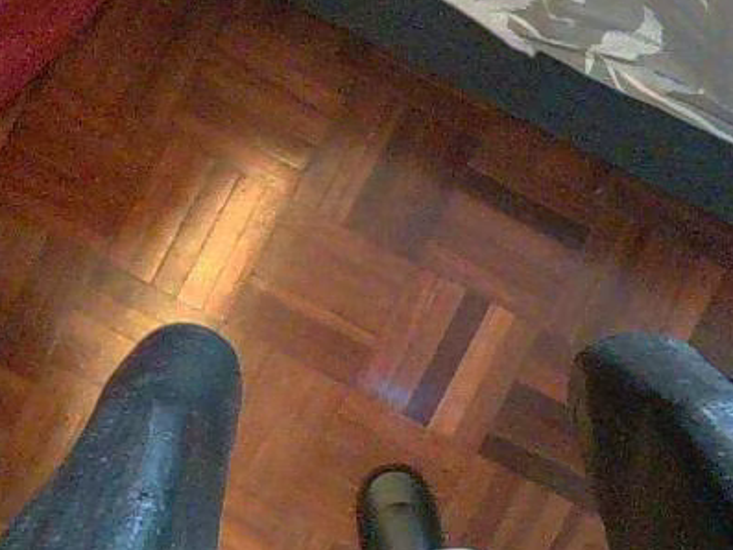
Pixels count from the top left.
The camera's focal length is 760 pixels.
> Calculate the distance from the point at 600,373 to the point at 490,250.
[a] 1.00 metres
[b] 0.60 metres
[b]
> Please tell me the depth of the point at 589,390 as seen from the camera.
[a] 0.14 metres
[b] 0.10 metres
[b]
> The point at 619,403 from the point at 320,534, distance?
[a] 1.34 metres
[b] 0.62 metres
[b]
